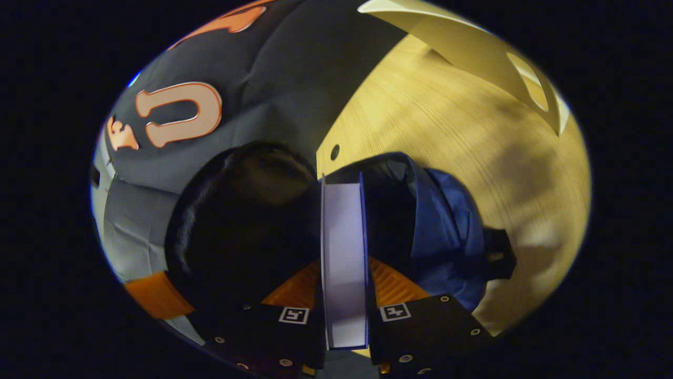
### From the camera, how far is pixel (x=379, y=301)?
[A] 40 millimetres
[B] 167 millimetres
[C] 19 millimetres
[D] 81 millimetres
D

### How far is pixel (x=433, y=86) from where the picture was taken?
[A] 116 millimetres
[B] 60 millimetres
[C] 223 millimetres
C

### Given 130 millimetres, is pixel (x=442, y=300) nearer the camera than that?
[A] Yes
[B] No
A

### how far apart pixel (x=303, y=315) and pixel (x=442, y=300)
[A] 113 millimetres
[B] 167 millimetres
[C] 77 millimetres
C

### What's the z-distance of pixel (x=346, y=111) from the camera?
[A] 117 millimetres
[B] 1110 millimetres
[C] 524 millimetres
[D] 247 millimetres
C

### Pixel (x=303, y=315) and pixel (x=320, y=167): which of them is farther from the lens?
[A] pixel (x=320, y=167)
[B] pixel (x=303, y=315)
A

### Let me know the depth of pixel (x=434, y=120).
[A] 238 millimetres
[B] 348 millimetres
A

